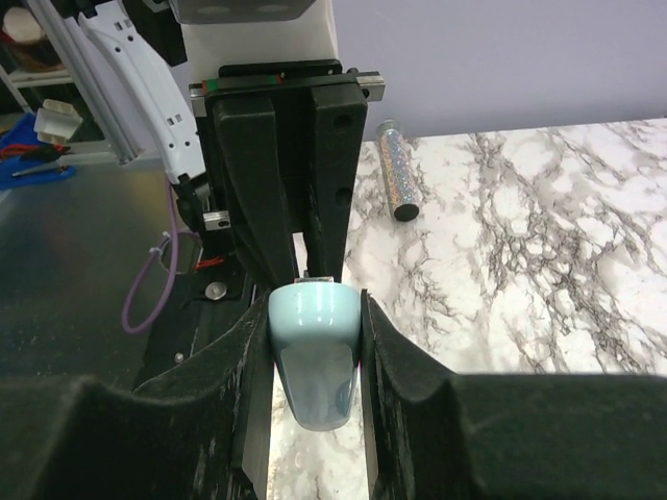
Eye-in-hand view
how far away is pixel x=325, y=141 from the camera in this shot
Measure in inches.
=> 6.3 inches
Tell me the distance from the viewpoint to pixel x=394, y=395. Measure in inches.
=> 2.8 inches
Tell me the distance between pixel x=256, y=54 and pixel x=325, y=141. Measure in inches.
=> 1.6 inches
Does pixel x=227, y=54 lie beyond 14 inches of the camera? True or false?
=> False
